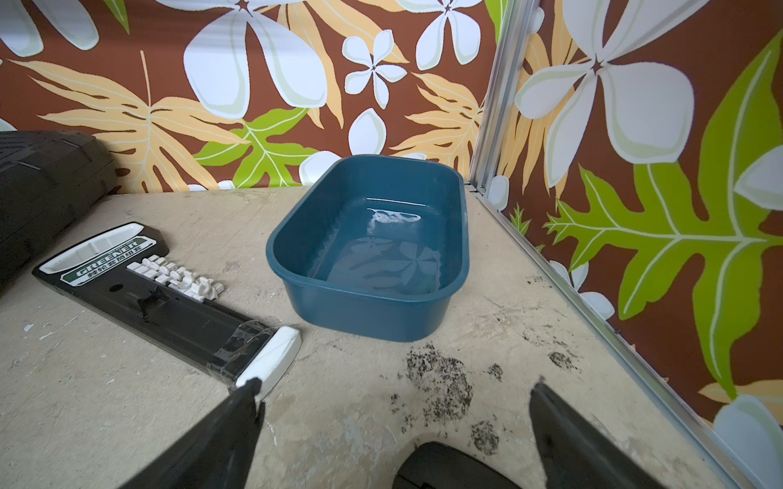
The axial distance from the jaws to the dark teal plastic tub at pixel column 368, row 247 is 23 centimeters.
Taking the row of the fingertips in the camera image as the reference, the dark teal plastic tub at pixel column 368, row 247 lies above it.
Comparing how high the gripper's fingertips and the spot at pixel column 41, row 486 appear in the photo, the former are higher.
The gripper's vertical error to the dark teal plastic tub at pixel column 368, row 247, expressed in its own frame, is 6 centimeters down.
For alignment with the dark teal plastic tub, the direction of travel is left.
